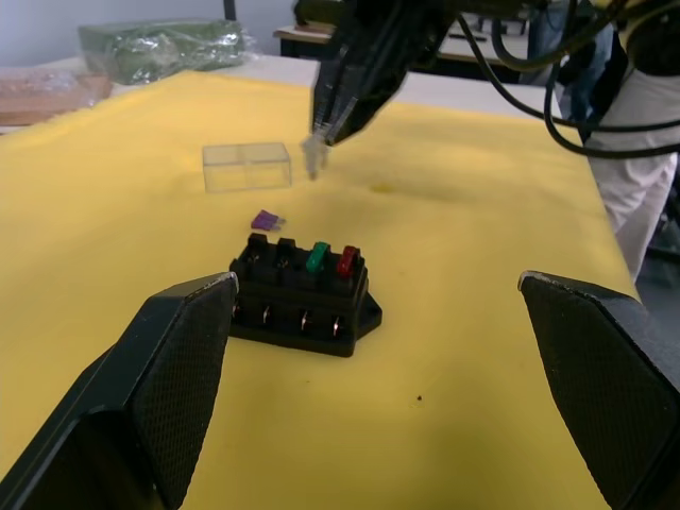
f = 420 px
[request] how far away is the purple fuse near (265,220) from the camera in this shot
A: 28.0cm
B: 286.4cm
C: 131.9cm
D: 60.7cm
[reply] A: 28.0cm
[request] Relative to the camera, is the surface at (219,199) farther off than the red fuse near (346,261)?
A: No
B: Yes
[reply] B: Yes
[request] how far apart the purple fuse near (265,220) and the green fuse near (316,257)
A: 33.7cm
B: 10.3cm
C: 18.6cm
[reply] B: 10.3cm
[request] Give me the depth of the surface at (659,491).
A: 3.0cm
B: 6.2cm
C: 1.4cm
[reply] B: 6.2cm
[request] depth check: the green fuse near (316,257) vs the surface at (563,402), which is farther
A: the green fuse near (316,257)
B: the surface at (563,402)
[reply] A: the green fuse near (316,257)
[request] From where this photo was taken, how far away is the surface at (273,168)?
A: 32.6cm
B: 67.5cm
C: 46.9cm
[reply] A: 32.6cm
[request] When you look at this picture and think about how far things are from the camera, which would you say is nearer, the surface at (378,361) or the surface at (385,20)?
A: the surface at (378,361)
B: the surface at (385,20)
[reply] B: the surface at (385,20)
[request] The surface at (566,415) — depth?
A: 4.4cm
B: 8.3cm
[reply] B: 8.3cm
